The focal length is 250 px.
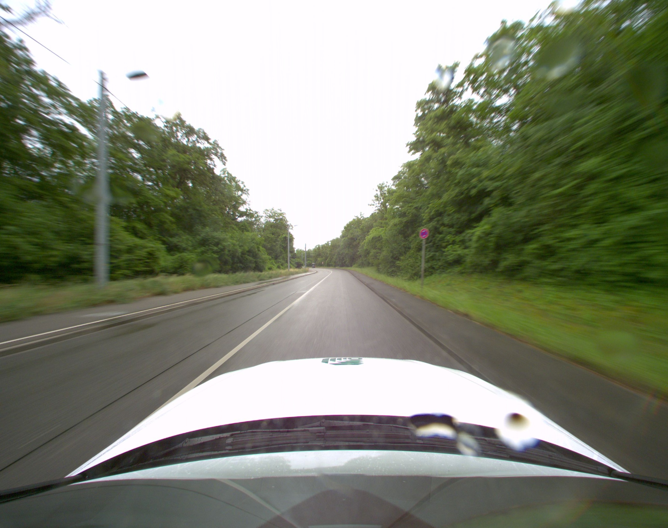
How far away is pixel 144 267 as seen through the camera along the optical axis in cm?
1625

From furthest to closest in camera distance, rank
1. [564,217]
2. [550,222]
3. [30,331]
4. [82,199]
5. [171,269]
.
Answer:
1. [171,269]
2. [82,199]
3. [550,222]
4. [564,217]
5. [30,331]

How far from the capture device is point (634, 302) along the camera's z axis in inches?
214

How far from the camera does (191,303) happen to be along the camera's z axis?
32.1 ft

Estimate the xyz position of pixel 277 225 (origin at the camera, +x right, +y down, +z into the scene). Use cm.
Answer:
(-1700, -1022, 7005)

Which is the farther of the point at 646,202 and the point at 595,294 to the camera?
the point at 595,294

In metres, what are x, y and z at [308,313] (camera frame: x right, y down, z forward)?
(-0.96, 1.60, 7.95)

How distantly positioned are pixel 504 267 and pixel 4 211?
2040cm

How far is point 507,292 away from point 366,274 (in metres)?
22.0

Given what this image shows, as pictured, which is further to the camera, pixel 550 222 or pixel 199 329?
pixel 550 222

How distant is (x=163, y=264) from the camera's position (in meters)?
18.2

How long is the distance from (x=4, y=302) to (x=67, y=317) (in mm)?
1517

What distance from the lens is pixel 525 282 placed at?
9.18 m

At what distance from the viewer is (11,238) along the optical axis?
9402 mm

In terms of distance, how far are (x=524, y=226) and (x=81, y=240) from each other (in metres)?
22.2

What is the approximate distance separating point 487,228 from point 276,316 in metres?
9.38

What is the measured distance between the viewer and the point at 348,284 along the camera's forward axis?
63.9 ft

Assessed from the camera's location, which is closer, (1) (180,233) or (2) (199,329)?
(2) (199,329)

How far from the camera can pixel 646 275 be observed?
17.3 feet

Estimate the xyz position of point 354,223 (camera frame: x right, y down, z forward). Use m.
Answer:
(4.59, -11.03, 71.39)

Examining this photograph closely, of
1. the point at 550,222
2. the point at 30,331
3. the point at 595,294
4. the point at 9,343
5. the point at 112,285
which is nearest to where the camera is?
the point at 9,343

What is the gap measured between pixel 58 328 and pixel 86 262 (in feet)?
33.8

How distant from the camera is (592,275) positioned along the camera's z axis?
6.69 metres
